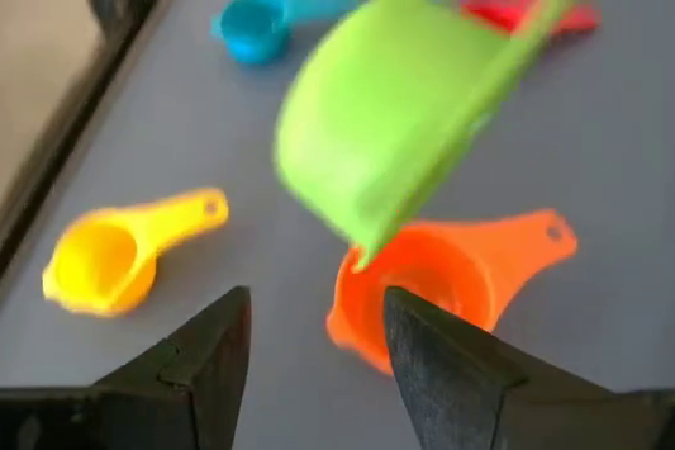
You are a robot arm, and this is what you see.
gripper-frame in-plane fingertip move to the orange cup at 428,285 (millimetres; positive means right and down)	(+80, +62)
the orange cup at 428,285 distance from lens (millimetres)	253
